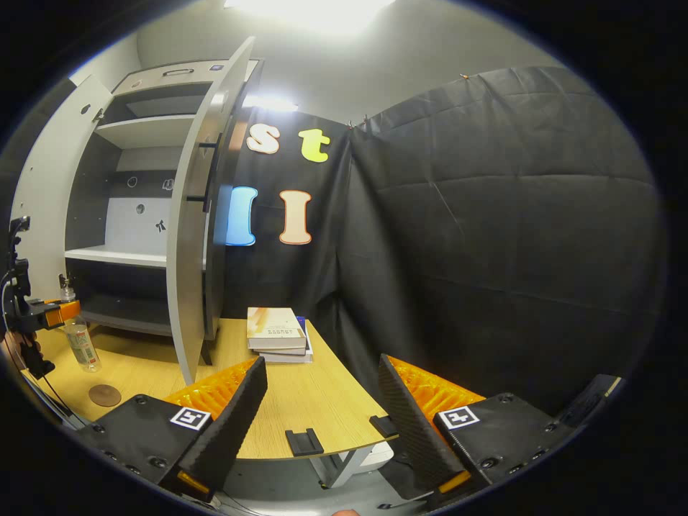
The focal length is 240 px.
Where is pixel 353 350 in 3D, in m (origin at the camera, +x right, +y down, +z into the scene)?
(0.059, 0.541, 1.096)

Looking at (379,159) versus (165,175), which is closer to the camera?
(165,175)

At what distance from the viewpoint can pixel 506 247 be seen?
56.3 cm

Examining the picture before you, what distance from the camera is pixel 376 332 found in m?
0.98

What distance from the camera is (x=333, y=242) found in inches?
49.28

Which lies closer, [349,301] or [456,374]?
[456,374]

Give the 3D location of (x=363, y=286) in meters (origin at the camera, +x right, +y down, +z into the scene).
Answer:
(0.096, 0.155, 1.081)

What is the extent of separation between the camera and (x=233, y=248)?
37.62 inches

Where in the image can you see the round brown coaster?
(106, 396)

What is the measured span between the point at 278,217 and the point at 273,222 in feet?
0.12

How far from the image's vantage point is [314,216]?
3.847 feet

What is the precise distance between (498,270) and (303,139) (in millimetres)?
1166

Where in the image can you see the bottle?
(80, 345)

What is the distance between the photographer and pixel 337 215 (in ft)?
4.09

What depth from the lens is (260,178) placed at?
39.15 inches

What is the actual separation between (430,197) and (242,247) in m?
0.84

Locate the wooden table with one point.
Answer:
(322, 408)

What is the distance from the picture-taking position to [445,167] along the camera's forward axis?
0.73 m

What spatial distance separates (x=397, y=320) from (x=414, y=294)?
15.3 centimetres
